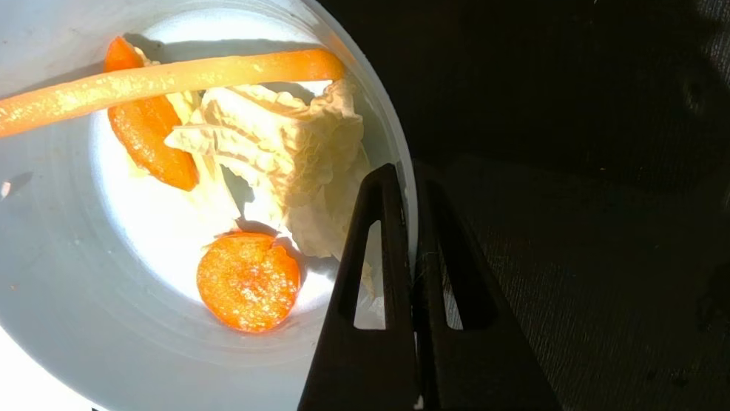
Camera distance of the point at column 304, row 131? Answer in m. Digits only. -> 0.153
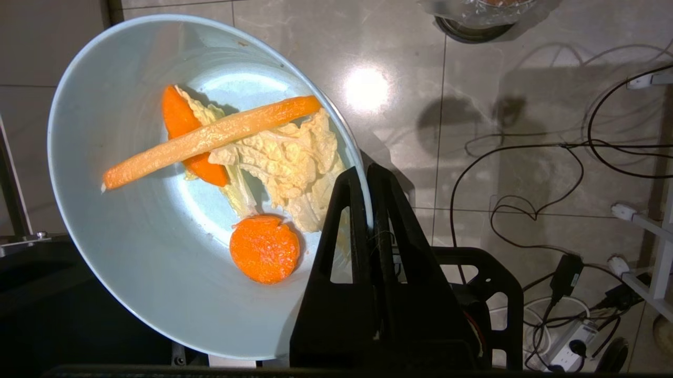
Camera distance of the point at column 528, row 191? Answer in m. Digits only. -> 0.957
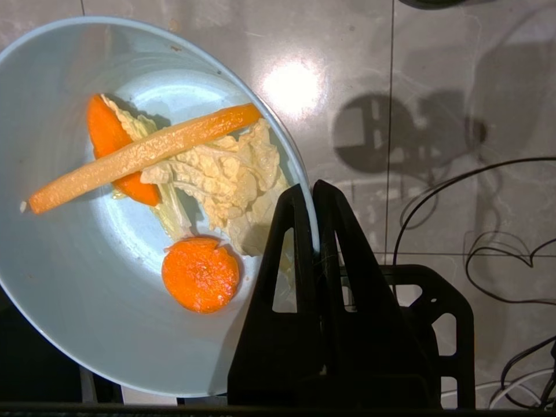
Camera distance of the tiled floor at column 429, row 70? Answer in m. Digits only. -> 0.680
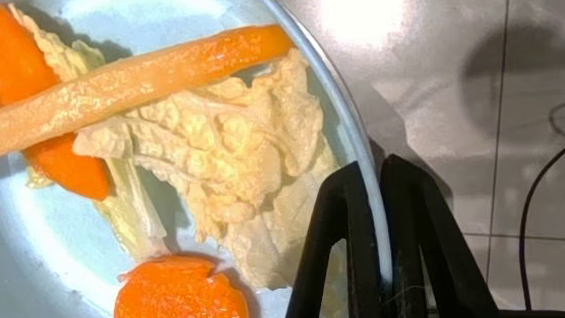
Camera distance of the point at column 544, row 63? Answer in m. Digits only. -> 0.937
